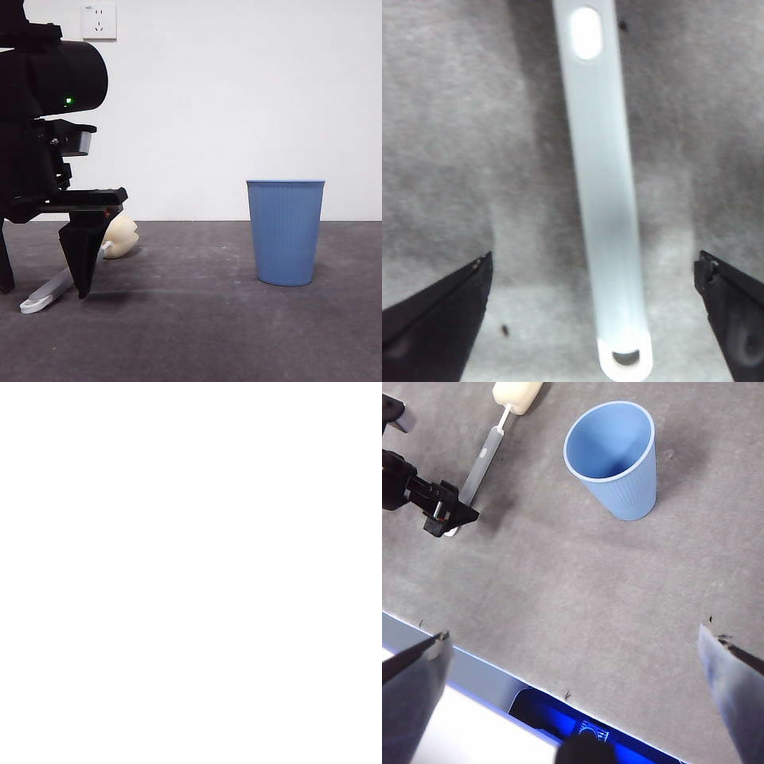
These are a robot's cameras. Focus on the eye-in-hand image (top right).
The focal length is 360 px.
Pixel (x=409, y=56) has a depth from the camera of 13.6 cm.
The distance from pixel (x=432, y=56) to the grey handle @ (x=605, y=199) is 8.2 cm.
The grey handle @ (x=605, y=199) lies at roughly 12.2 cm from the camera.
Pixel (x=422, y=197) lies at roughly 13.8 cm from the camera.
